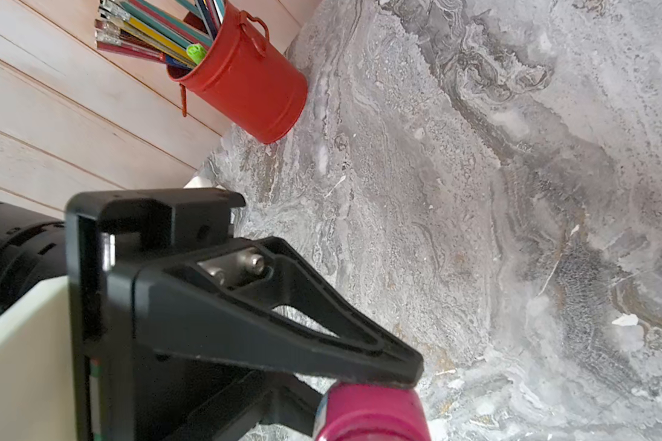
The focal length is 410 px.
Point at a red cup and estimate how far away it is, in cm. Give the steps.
Position in the image: (243, 78)
Endpoints: (220, 111), (269, 42)
Apparent span = sqrt((269 - 220)**2 + (111 - 42)**2) = 85 px
Actual span ~ 8.6 cm
Distance = focal length * actual span / apparent span = 410 * 8.6 / 85 = 41.5 cm
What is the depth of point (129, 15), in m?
0.365
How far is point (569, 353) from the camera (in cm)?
25.1
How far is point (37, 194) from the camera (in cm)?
54.8
